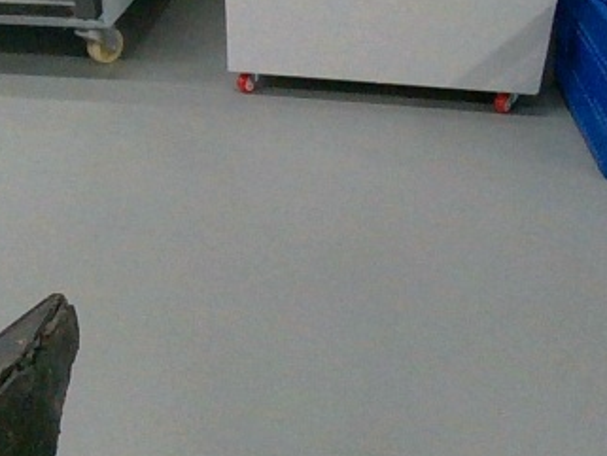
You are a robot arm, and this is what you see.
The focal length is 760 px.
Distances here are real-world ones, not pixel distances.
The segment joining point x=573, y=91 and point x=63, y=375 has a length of 1.17 m.
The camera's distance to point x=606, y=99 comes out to 1.03 m.
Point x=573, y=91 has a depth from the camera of 1.16 m.
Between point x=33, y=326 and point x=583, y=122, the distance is 1.15 m.
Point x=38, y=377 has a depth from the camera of 0.09 m.
